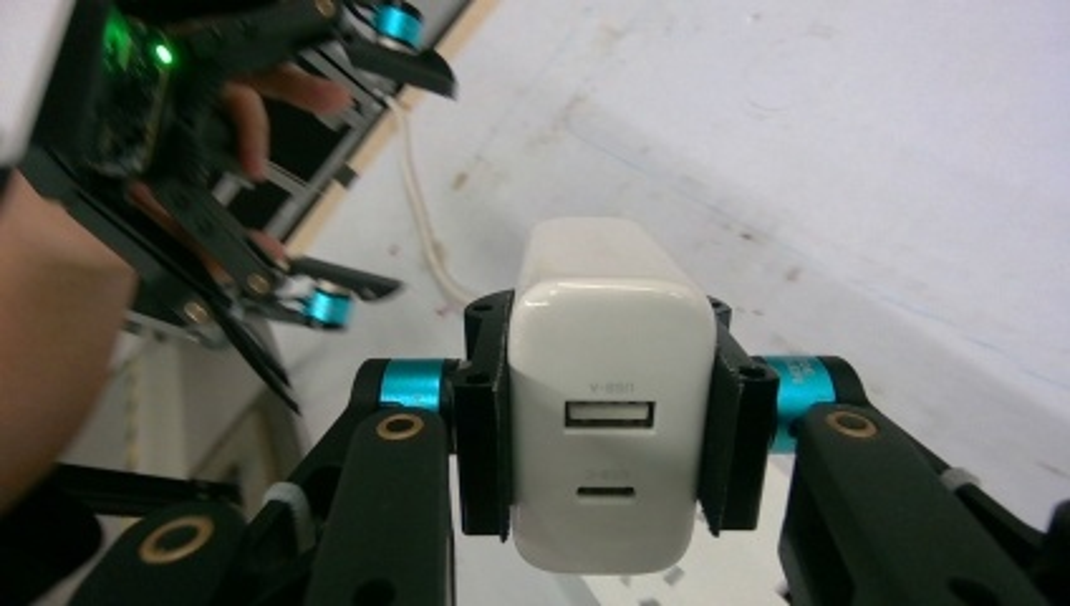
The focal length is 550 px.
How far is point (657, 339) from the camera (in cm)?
8.0
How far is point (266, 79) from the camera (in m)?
0.21
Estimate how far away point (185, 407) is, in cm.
226.2
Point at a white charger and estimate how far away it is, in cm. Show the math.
Pixel: (614, 321)
Edge pixels: (513, 395), (707, 395)
Span in pixels = 707 - 513 = 194 px
Real span ≈ 3.0 cm
Depth = focal length · real span / span in pixels = 550 · 3.0 / 194 = 8.5 cm
